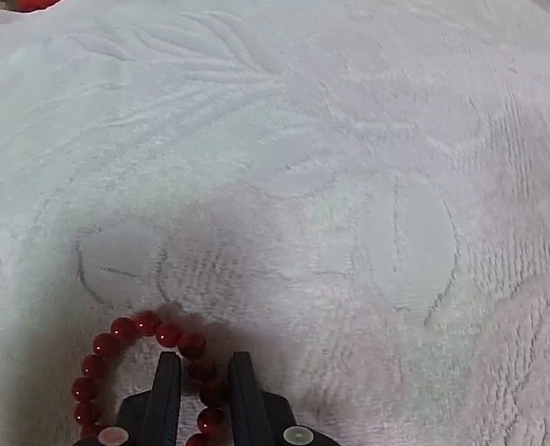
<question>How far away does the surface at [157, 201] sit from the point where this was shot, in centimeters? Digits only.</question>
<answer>15.7</answer>
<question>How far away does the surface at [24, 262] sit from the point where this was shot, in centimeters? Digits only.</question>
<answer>14.9</answer>
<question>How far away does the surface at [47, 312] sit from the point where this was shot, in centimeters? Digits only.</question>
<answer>13.7</answer>
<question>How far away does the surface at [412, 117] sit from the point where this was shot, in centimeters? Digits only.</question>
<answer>17.7</answer>
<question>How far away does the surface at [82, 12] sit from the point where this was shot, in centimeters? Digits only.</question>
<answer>32.3</answer>
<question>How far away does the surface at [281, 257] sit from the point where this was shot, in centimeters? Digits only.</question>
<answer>14.0</answer>
